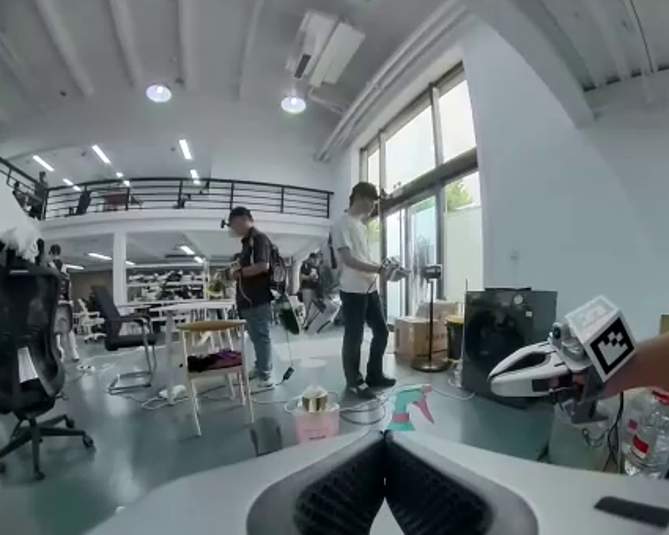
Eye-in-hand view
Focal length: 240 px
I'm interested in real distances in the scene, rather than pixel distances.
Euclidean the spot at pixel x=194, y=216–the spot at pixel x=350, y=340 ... 551 centimeters.
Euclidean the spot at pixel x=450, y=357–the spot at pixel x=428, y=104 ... 449 centimeters.
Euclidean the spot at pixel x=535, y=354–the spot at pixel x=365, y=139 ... 655 centimeters.
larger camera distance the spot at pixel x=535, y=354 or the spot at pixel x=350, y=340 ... The spot at pixel x=350, y=340.
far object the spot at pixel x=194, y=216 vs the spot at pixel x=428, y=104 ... The spot at pixel x=194, y=216.
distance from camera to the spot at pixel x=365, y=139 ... 584 centimeters.
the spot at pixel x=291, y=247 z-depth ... 771 centimeters.
